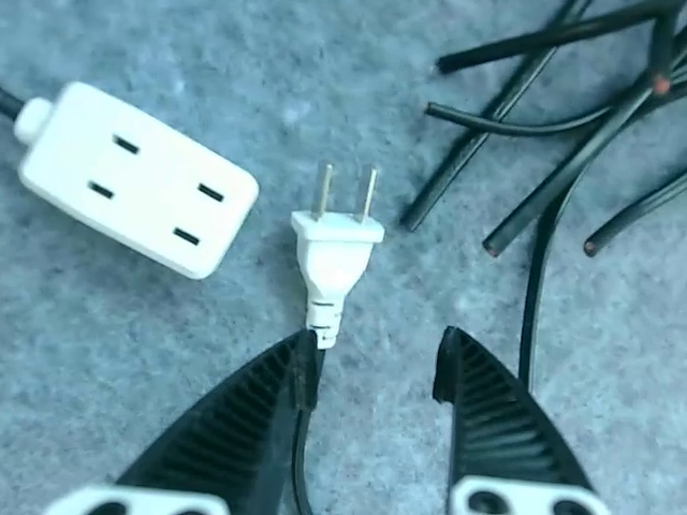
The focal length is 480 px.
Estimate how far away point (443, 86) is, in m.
0.134
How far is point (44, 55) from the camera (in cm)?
12.5
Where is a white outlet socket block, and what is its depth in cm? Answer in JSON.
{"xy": [135, 177], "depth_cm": 11.4}
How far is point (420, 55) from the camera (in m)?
0.132
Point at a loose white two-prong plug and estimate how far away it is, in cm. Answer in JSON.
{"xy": [336, 251], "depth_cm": 12.8}
